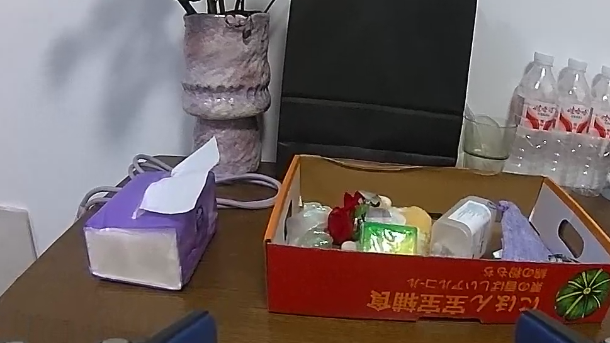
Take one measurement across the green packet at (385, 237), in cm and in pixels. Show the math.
Actual size ≈ 4.8 cm
Opposite edges: (359, 236), (416, 240)
Size in pixels = √((416 − 359)² + (240 − 236)²) = 57 px
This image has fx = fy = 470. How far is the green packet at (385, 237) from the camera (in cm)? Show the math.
Depth = focal length × actual size / size in pixels = 470 × 4.8 / 57 = 39.6 cm
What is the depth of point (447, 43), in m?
0.592
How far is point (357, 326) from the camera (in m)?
0.387
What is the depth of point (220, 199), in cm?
59.7
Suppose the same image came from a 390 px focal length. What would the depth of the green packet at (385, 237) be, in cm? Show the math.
Depth = focal length × actual size / size in pixels = 390 × 4.8 / 57 = 32.8 cm
